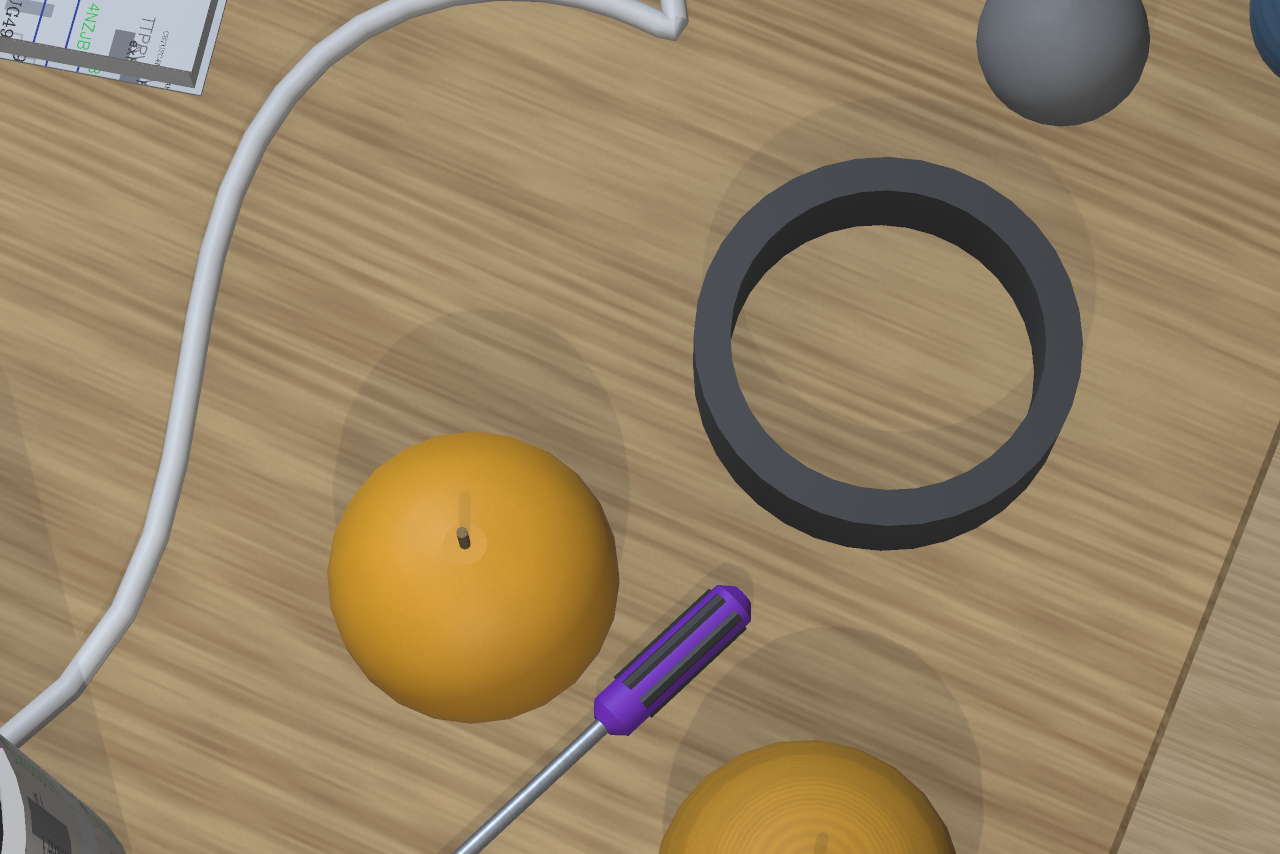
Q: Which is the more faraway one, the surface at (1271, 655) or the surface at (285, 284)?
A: The surface at (1271, 655).
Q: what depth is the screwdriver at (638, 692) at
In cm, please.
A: 67.5cm.
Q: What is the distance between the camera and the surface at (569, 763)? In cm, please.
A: 67.5cm.
